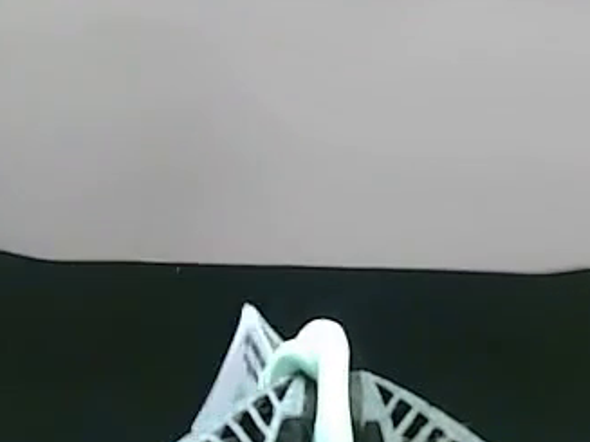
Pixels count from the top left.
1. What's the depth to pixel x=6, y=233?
63.2 centimeters
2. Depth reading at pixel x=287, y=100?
50.7 centimeters
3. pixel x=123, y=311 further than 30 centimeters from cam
yep
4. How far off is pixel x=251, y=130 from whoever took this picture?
52.8 centimeters
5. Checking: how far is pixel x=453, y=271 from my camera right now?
57.9 centimeters
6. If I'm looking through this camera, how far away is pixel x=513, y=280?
56.4 centimeters
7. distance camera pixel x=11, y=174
58.8 centimeters
